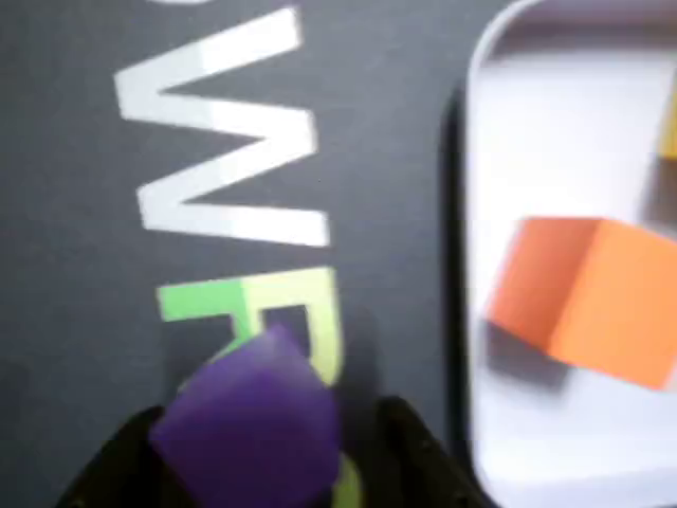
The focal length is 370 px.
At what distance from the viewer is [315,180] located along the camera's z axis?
94mm

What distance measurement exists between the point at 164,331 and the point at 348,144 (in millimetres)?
71

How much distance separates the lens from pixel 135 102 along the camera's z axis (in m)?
0.091

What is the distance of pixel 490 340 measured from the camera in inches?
3.81

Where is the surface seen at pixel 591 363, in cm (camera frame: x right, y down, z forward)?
(4.9, 2.0, 7.1)

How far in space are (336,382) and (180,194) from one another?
0.218 feet

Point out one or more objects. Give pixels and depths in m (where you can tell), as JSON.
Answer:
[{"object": "small matte dark purple cube", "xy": [252, 422]}, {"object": "small matte orange cube", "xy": [587, 297], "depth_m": 0.070}]

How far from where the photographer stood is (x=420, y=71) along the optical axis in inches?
3.63

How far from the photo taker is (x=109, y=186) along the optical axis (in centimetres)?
9.4

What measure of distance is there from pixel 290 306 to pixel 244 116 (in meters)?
0.050

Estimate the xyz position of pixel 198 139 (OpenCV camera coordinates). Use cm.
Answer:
(-3.5, -3.0, 9.2)

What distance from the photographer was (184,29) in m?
0.088

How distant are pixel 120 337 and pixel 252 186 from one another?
0.180 feet

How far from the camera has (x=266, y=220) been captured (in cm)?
9.6

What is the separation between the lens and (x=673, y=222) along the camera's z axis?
3.70 inches
